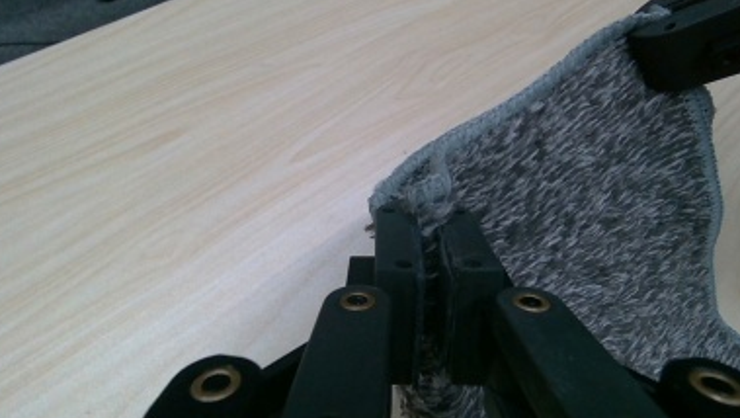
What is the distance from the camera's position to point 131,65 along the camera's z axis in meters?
0.267

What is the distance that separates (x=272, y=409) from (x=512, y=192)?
6.9 cm

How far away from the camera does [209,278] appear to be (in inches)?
7.69

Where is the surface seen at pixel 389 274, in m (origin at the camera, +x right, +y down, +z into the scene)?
(0.004, 0.012, 0.077)

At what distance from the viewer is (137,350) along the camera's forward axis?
0.179 meters

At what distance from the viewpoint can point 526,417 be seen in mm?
62

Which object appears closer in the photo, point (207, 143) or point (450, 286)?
point (450, 286)

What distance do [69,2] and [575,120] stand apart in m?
1.692

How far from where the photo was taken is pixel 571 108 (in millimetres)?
106

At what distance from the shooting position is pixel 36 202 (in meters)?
0.216

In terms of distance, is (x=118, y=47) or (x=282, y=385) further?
(x=118, y=47)

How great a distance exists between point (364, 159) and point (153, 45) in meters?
0.162

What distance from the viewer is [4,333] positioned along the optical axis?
7.23 inches

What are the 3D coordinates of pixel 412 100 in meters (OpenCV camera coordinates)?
(0.026, -0.064, 0.252)

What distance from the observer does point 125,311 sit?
0.616 ft

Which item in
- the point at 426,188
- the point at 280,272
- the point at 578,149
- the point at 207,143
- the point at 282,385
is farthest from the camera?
the point at 207,143

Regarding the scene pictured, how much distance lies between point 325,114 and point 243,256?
0.095m

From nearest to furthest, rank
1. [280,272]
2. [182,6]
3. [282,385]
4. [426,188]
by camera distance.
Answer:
1. [282,385]
2. [426,188]
3. [280,272]
4. [182,6]

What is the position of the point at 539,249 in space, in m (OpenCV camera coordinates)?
(0.045, 0.011, 0.110)

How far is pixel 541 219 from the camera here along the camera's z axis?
0.350ft

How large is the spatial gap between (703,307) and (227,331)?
0.196 m

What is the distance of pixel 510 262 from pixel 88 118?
24.7cm

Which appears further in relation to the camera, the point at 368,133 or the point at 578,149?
the point at 368,133
